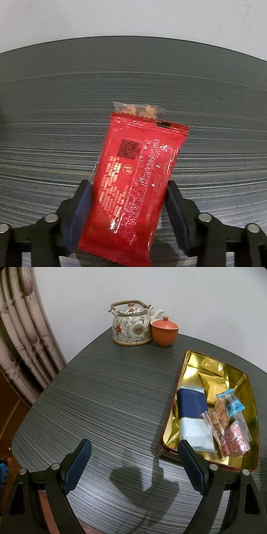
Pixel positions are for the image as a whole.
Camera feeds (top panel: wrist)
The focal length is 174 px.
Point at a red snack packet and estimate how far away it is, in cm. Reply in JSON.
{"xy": [137, 182], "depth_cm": 10.9}
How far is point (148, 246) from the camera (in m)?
0.096
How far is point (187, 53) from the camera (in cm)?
28.1
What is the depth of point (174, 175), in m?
0.142
